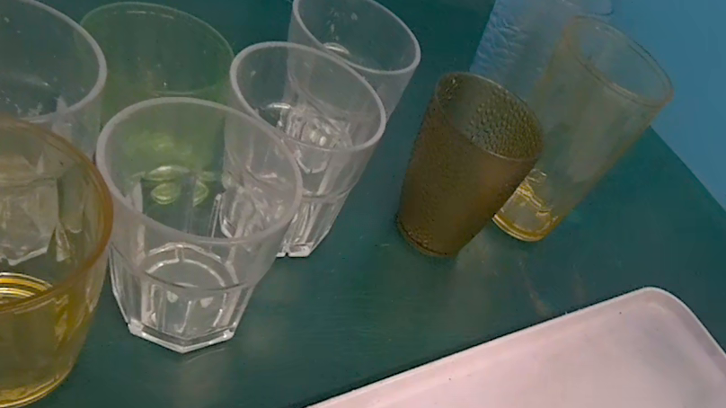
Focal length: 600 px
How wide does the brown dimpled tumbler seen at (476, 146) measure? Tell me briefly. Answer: The brown dimpled tumbler seen at (476, 146): about 65 millimeters.
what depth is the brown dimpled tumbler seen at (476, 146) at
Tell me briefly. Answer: Maybe 342 millimeters.
